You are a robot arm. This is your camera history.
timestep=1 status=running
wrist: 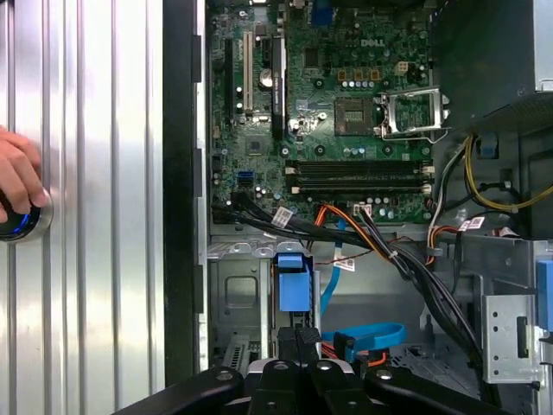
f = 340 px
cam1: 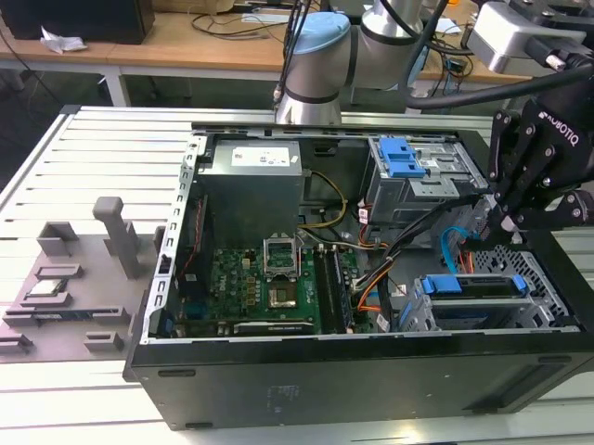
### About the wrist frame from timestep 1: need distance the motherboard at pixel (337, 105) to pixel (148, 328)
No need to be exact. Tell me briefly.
roughly 33cm

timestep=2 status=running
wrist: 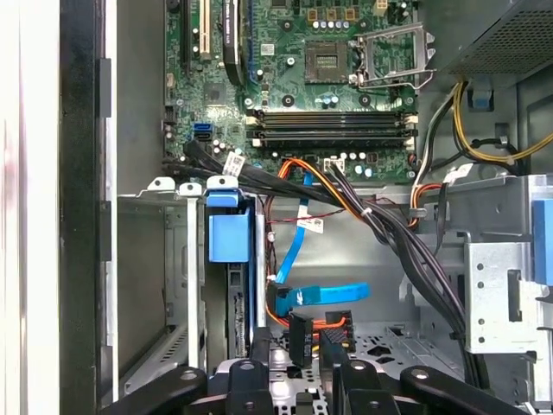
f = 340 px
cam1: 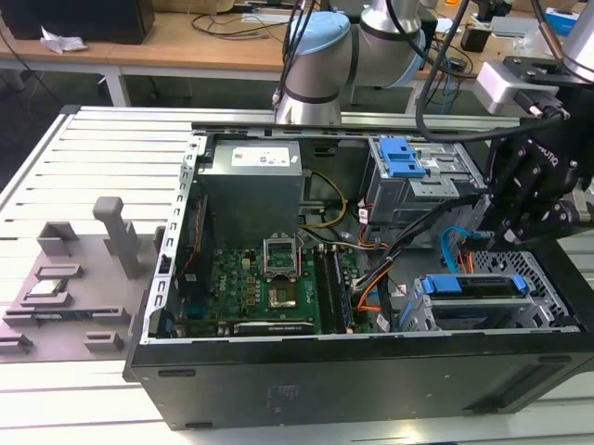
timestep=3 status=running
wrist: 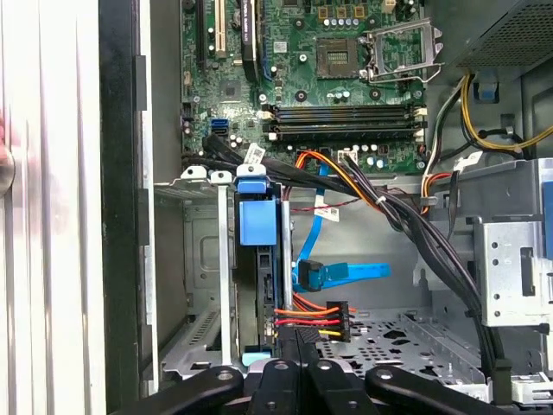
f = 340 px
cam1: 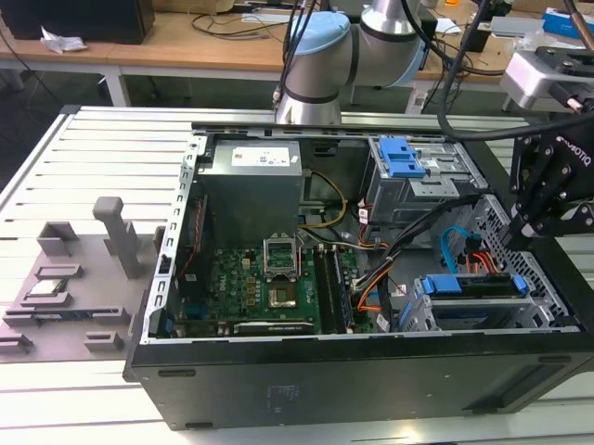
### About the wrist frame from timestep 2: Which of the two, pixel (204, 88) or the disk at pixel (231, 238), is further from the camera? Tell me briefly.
pixel (204, 88)

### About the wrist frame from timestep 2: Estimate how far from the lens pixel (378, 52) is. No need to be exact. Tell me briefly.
Approximately 33cm.

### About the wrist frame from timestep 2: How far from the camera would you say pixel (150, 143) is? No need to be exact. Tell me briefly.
29cm or so.

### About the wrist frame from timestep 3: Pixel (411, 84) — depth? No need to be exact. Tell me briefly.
Roughly 34cm from the viewpoint.

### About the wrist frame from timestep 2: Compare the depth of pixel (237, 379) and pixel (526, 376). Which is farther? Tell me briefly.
pixel (526, 376)

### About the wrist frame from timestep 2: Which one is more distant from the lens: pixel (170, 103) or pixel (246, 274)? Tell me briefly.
Farther: pixel (170, 103)

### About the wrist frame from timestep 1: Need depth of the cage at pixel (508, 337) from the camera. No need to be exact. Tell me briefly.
It's roughly 23cm from the lens.

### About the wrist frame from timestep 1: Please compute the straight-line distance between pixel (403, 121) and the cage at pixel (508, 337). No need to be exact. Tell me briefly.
It's about 24cm.

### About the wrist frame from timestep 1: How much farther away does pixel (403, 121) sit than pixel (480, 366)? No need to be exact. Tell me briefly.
Around 12cm, I think.

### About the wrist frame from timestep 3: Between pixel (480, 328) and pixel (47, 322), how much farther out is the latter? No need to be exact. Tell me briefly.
14cm, approximately.

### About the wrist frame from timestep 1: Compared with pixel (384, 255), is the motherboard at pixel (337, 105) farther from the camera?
Yes.

